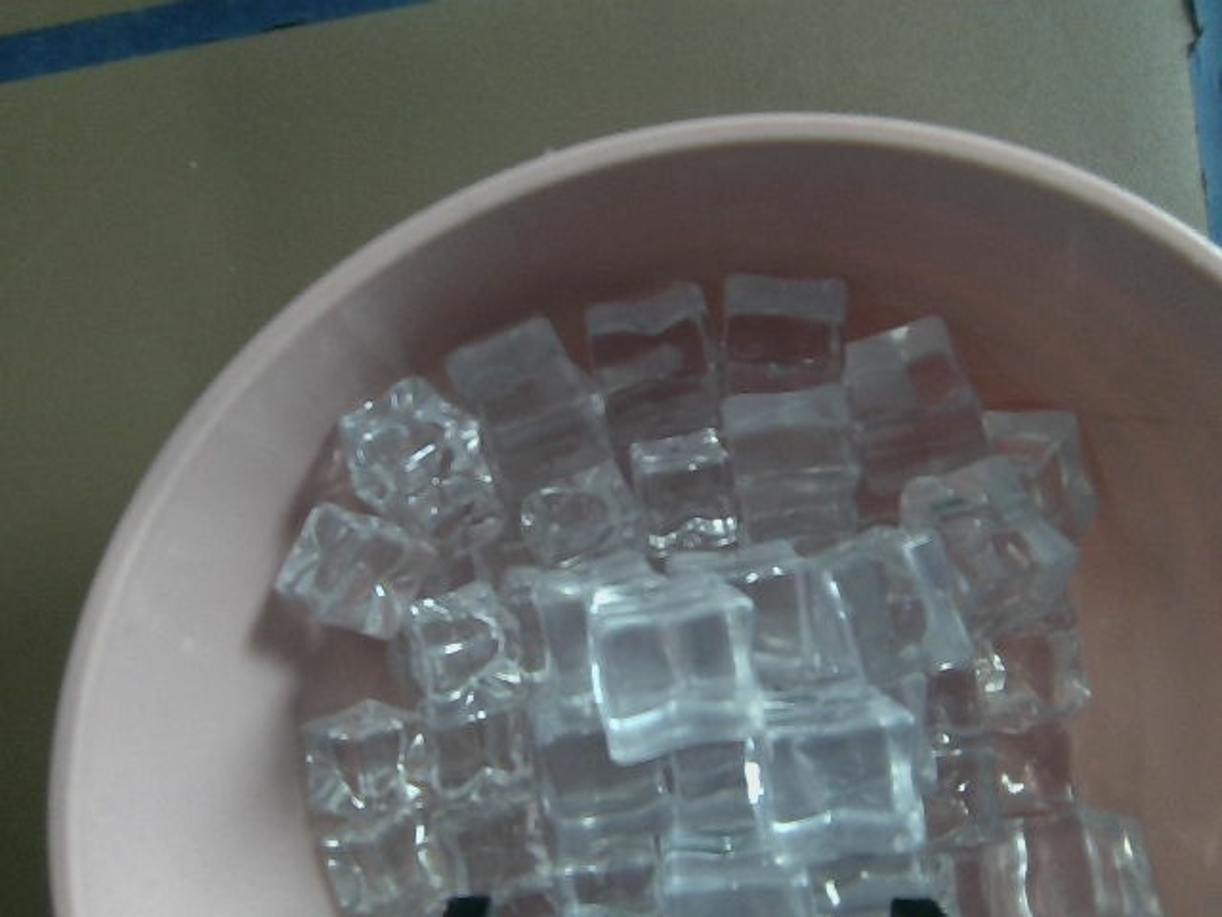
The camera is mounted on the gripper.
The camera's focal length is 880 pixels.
the ice near (354, 568) grip opening	2.3 cm.
